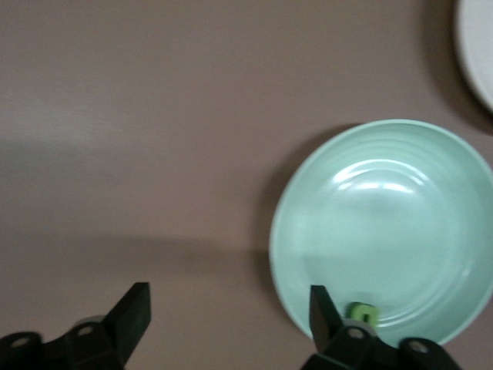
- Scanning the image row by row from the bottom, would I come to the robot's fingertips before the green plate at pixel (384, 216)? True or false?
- True
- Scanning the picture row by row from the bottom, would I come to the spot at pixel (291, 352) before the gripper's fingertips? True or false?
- True
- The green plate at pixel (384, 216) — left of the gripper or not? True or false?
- False
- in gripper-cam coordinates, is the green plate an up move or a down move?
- Up
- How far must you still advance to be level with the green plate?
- About 9.5 centimeters
